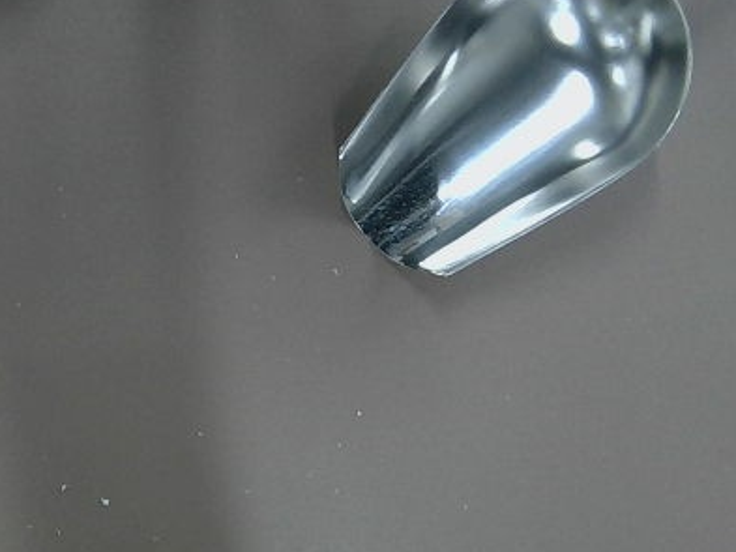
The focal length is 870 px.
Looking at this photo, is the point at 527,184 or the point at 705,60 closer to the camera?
the point at 527,184

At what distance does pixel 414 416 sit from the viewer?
0.382 m

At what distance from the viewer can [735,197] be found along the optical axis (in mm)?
391

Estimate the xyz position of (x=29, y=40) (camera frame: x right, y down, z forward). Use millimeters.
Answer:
(-150, -104, 372)

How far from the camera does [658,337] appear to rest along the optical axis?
389 mm

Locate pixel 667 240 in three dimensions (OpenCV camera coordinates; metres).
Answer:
(0.129, -0.015, 0.389)

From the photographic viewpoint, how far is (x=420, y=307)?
0.383 meters

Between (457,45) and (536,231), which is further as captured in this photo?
(536,231)

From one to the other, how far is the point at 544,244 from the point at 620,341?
0.054 m

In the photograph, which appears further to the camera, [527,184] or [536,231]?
[536,231]

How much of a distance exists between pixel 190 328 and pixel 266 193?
0.068 meters

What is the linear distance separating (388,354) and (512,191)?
88 millimetres

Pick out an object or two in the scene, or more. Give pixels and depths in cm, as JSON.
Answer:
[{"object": "metal scoop", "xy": [515, 103], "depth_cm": 35.8}]

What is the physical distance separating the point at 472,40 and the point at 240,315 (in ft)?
0.494

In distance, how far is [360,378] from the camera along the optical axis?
381 millimetres

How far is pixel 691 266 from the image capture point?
0.390 meters

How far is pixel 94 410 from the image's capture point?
0.374 metres

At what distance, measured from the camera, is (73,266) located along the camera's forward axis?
0.373 meters
